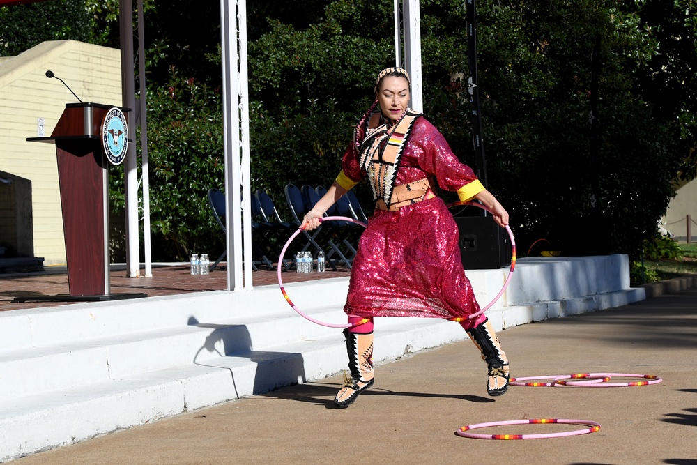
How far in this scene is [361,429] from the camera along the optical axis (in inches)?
205

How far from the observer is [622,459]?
4.25m

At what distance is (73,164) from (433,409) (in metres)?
3.48

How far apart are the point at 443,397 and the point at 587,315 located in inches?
237

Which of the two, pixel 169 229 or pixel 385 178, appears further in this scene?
pixel 169 229

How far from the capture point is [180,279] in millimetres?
10555

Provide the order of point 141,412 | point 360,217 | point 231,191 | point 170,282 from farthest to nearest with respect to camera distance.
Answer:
point 360,217, point 170,282, point 231,191, point 141,412

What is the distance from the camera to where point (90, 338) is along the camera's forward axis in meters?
6.30

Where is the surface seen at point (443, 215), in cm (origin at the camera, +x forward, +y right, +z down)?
(585, 54, -10)

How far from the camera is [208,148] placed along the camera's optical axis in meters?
17.5

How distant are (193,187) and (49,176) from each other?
2.57 m

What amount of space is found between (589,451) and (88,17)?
2294cm

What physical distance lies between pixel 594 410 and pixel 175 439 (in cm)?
222

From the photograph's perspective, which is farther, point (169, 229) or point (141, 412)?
point (169, 229)

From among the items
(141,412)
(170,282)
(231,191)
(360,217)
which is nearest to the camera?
(141,412)

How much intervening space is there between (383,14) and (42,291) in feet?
41.0

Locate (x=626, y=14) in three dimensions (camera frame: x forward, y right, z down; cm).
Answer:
(1884, 510, -401)

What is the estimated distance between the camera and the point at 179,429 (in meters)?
5.41

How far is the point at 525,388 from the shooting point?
636 cm

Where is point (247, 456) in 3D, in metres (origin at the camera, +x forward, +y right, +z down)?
(4.66, -0.46, 1.02)

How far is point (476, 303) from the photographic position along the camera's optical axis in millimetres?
6023

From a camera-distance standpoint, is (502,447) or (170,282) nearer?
(502,447)

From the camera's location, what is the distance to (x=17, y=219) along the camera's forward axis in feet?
47.7
